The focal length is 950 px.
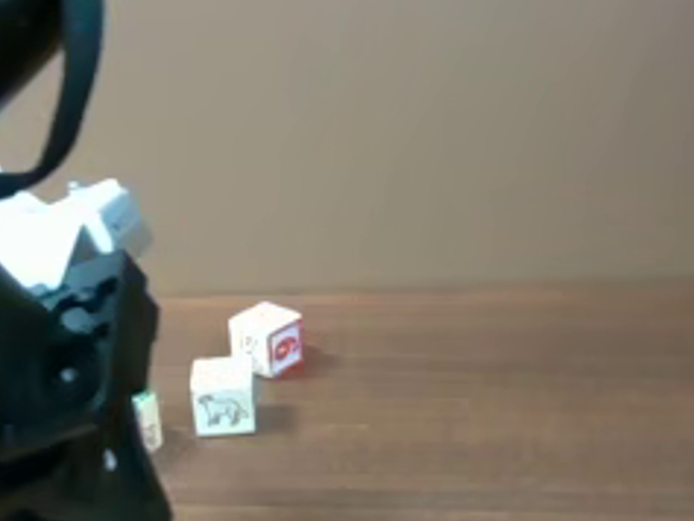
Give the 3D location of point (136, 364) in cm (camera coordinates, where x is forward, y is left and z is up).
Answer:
(27.4, 6.2, -3.1)

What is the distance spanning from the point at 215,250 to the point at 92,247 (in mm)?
323

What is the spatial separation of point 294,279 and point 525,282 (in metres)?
0.155

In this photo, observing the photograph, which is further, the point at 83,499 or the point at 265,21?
the point at 265,21

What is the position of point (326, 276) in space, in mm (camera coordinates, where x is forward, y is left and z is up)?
(649, 15, -12)

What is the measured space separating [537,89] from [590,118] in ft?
0.126

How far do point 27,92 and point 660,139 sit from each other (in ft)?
1.310

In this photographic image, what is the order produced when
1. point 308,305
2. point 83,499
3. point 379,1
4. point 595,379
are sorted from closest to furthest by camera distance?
point 83,499 < point 595,379 < point 379,1 < point 308,305

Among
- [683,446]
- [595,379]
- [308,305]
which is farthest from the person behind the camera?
[308,305]

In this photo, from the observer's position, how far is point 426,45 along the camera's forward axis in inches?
23.26

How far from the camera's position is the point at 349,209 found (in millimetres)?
632

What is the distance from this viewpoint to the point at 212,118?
60.9cm

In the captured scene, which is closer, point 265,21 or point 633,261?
point 265,21

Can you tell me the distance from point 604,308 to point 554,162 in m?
0.098

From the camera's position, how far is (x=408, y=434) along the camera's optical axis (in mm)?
475

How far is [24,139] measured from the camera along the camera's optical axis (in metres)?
0.613

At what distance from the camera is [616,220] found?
63.3cm

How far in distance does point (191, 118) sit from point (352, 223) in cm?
12.5

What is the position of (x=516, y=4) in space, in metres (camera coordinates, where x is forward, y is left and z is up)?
(0.582, -0.099, 0.151)

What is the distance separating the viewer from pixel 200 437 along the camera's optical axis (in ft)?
1.567

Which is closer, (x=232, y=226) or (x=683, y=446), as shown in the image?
(x=683, y=446)

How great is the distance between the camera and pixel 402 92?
1.975ft

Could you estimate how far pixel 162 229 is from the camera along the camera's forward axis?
638mm
